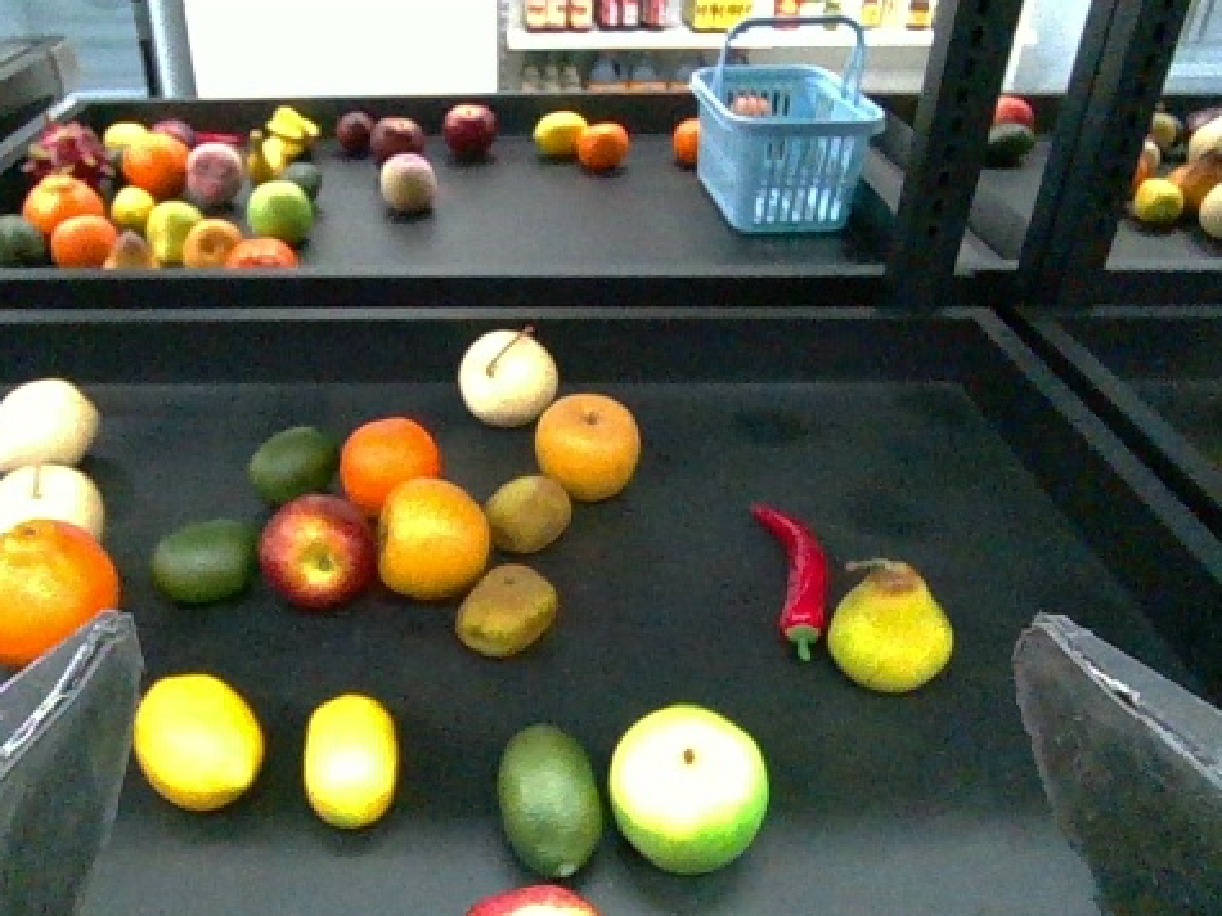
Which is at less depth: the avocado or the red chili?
The avocado.
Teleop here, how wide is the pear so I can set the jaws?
3.1 inches.
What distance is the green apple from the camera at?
20.8 inches.
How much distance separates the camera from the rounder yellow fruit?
22.2 inches.
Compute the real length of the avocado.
3.2 inches.
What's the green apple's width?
3.4 inches.
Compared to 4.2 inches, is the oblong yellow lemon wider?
No.
